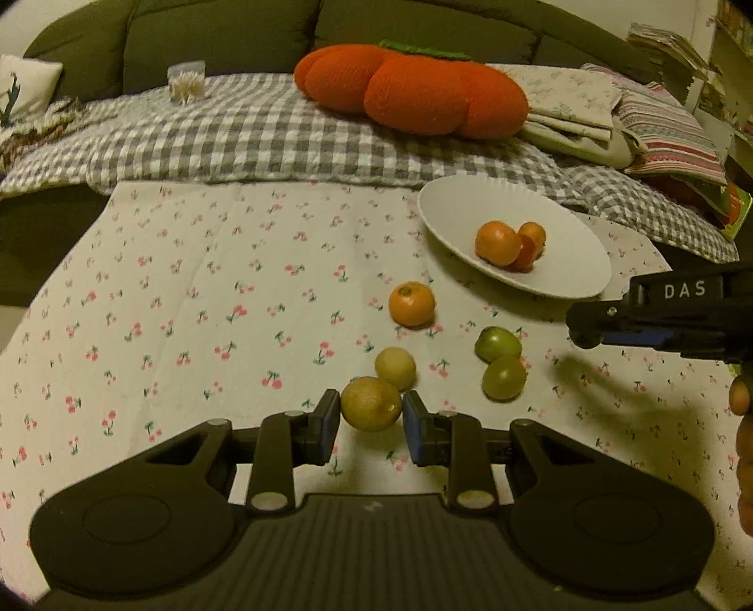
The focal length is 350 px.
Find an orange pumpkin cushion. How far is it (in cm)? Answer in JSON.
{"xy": [414, 89], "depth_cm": 35.5}
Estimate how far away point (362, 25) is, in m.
0.67
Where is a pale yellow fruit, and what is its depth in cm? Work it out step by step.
Location: (395, 367)
Edges: (377, 354), (416, 379)
Apparent span = sqrt((416 - 377)**2 + (379 - 354)**2) = 46 px
Actual span ~ 3.0 cm
Depth = focal length * actual span / apparent span = 350 * 3.0 / 46 = 22.8 cm
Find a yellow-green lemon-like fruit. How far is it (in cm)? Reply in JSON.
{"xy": [371, 410], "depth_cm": 14.7}
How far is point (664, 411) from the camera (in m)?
0.23
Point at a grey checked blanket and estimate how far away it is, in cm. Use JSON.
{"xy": [212, 137], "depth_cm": 37.6}
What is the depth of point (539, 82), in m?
0.57
